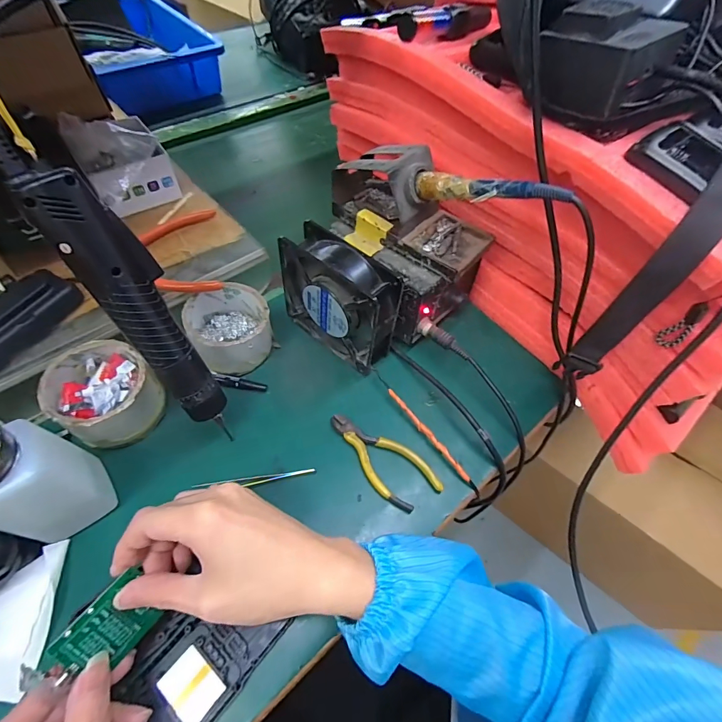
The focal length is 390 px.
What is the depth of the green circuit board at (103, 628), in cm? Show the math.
Edge pixels: (142, 571), (48, 665)
True size ≈ 8.4 cm
Size in pixels = √((142 − 48)² + (665 − 571)²) = 133 px
Depth = focal length × true size ÷ size in pixels = 390 × 8.4 ÷ 133 = 24.6 cm
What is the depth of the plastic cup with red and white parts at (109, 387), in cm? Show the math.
Edge pixels: (36, 393), (165, 393)
True size ≈ 11.6 cm
Size in pixels = 165 − 36 = 129 px
Depth = focal length × true size ÷ size in pixels = 390 × 11.6 ÷ 129 = 35.1 cm
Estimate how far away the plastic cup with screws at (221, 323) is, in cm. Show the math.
Edge pixels: (229, 282), (229, 375)
True size ≈ 9.7 cm
Size in pixels = 375 − 282 = 93 px
Depth = focal length × true size ÷ size in pixels = 390 × 9.7 ÷ 93 = 40.7 cm
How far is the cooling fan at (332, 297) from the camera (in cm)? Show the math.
Edge pixels: (278, 246), (394, 330)
True size ≈ 14.5 cm
Size in pixels = √((394 − 278)² + (330 − 246)²) = 143 px
Depth = focal length × true size ÷ size in pixels = 390 × 14.5 ÷ 143 = 39.5 cm
